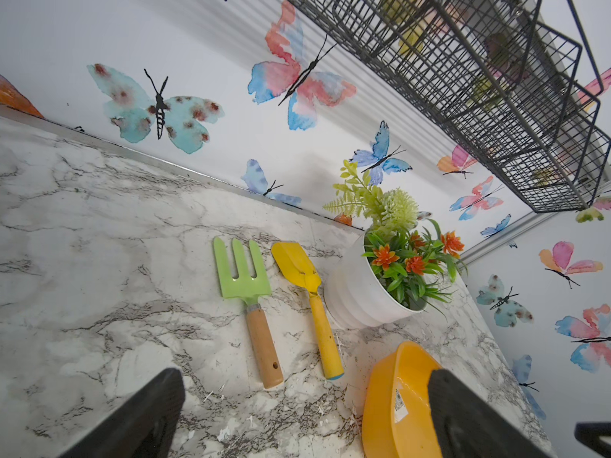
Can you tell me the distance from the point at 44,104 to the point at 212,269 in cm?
28.7

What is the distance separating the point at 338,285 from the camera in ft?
1.249

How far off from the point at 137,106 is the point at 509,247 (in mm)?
985

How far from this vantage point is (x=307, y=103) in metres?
0.391

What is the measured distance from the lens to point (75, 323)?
226 millimetres

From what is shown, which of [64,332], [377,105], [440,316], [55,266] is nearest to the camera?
[64,332]

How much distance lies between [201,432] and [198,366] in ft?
0.177

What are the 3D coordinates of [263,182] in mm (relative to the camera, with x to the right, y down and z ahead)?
(-80, -81, 485)

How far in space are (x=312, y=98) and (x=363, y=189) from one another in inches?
5.88

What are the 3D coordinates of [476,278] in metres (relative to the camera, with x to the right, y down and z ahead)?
(0.561, 0.151, 0.846)

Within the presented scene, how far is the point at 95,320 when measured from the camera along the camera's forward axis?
0.236 meters

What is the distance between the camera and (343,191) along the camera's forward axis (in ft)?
1.338

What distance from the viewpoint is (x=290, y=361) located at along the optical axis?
32.5 cm

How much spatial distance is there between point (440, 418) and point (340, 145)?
0.425 metres

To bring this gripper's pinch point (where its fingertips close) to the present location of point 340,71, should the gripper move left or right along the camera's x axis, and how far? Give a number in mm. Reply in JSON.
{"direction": "right", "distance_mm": 49}

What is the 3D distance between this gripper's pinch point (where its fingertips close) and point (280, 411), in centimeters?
23.8

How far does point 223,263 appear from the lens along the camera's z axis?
33.9 cm

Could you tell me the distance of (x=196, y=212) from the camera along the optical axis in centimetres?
36.8

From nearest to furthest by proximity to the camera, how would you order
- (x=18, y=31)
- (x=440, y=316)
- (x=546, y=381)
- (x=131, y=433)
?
1. (x=131, y=433)
2. (x=18, y=31)
3. (x=440, y=316)
4. (x=546, y=381)

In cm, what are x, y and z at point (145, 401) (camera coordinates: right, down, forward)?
(-4.8, 4.8, 7.6)

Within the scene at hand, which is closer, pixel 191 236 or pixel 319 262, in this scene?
pixel 191 236

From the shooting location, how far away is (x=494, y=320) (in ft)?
2.567

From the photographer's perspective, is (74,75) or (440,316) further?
(440,316)

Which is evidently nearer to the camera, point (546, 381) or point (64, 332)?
point (64, 332)

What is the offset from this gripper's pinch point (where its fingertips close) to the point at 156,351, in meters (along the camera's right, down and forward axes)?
(-0.146, 0.061, 0.155)

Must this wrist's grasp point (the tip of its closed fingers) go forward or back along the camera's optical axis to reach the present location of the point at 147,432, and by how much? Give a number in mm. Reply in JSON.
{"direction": "back", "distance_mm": 18}

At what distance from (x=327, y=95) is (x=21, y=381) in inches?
17.07
